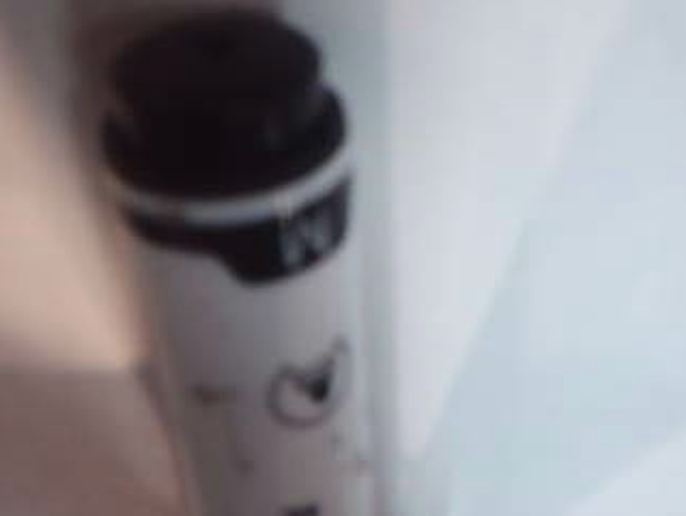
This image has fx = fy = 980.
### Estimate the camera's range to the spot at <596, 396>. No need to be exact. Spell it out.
Nine centimetres.

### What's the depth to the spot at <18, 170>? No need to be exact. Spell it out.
Seven centimetres.

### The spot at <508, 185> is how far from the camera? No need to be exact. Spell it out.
Seven centimetres.

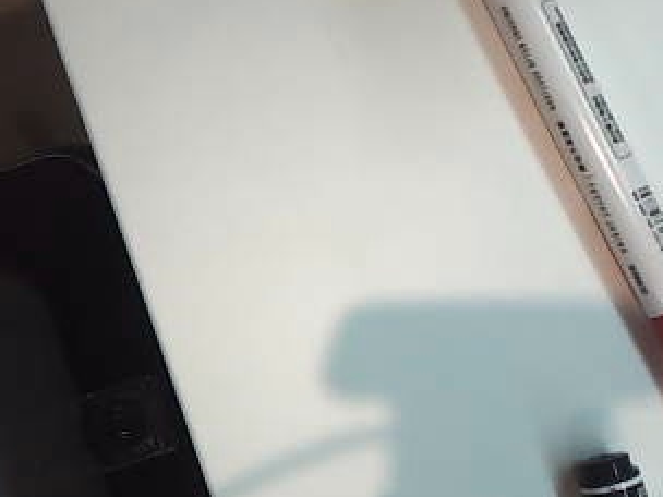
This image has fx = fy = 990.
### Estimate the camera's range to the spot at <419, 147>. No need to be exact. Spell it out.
Twenty-seven centimetres.

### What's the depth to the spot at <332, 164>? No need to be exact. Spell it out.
Twenty-seven centimetres.

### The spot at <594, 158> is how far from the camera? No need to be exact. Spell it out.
Twenty-five centimetres.

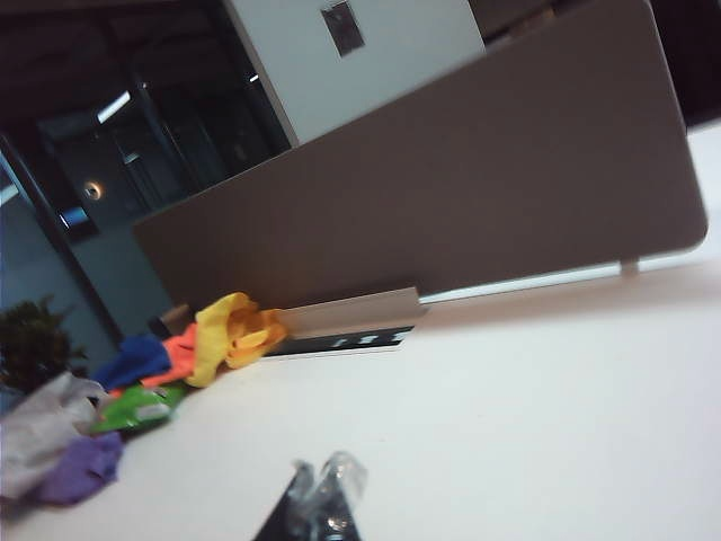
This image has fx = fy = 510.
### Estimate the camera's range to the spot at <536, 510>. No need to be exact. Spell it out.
Forty-one centimetres.

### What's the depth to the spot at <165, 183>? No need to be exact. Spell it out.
Four hundred fifty-three centimetres.

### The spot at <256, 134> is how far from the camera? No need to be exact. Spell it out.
Four hundred seventy-four centimetres.

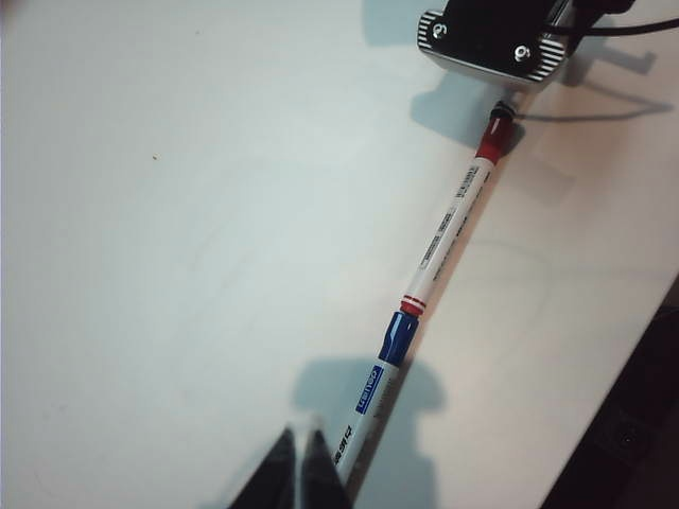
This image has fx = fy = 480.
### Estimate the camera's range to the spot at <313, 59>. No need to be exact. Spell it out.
Thirty-eight centimetres.

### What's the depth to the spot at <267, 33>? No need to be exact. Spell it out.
Forty centimetres.

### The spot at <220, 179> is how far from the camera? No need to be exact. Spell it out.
Thirty-seven centimetres.

